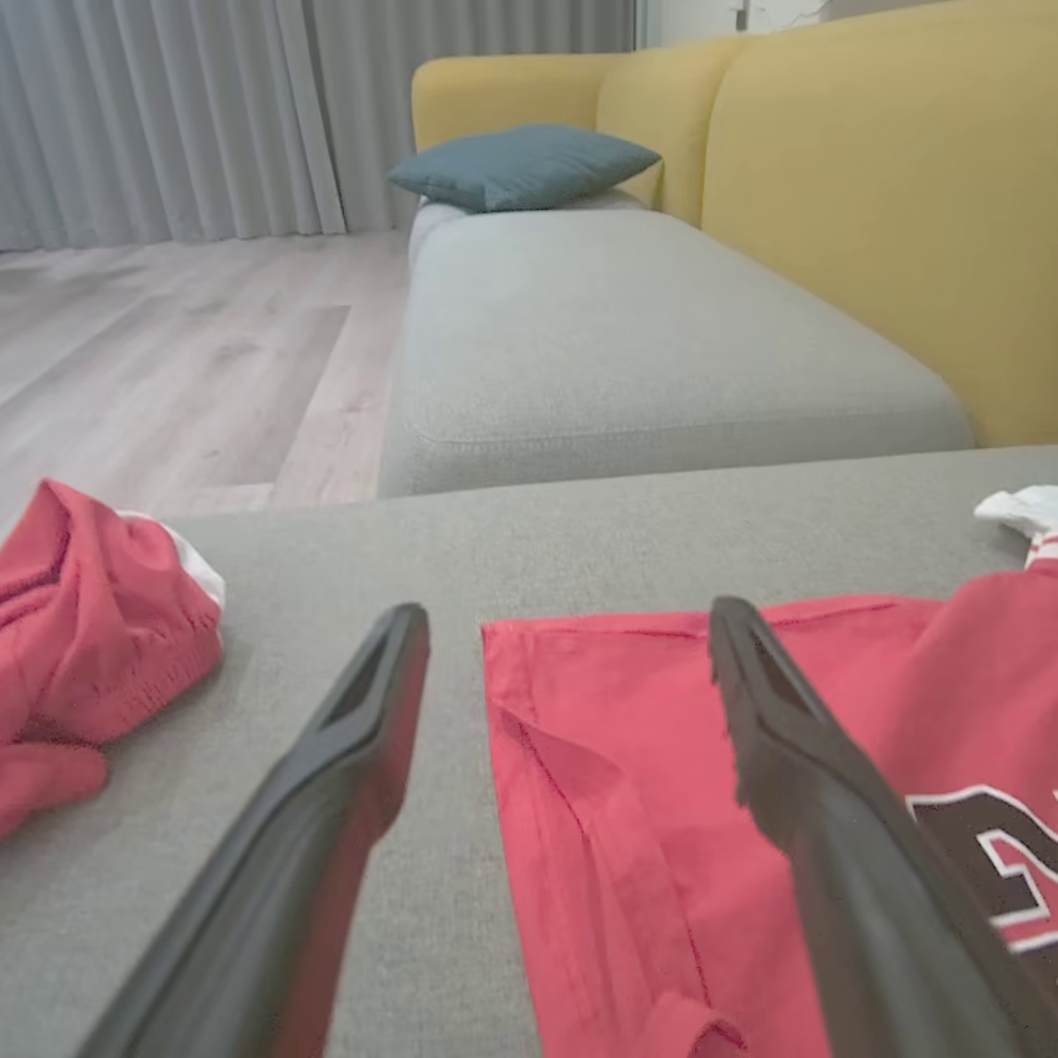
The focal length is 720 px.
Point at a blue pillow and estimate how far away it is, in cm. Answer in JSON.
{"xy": [529, 166], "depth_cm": 156.6}
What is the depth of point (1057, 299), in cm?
62.0
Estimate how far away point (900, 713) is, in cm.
25.6
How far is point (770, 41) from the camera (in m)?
1.266
